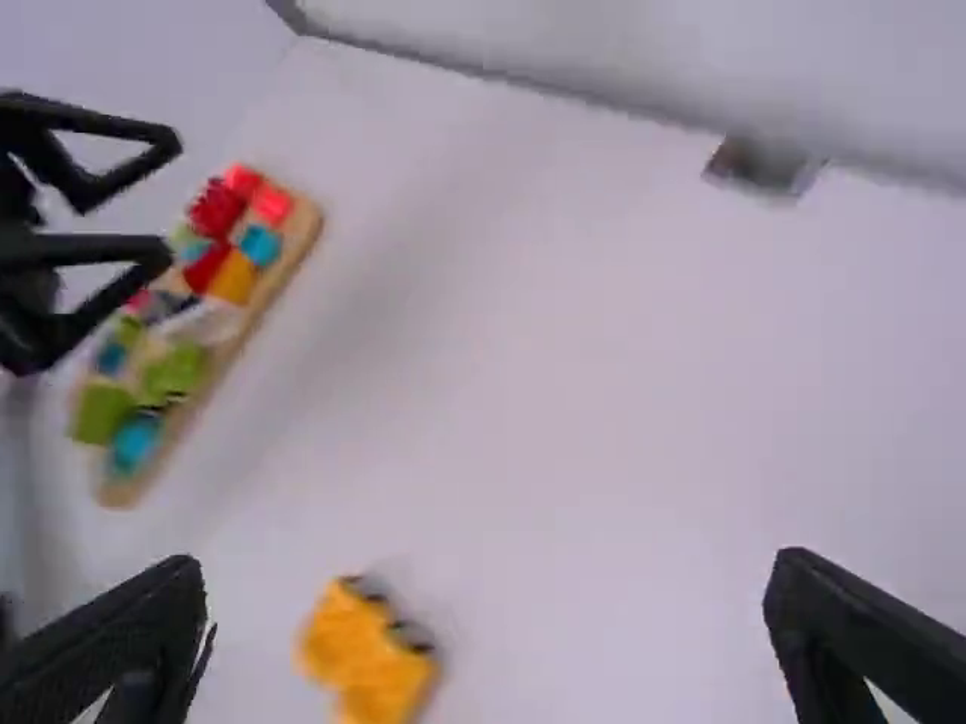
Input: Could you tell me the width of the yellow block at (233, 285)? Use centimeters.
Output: 3.7 centimeters
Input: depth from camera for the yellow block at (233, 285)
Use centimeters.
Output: 61.0 centimeters
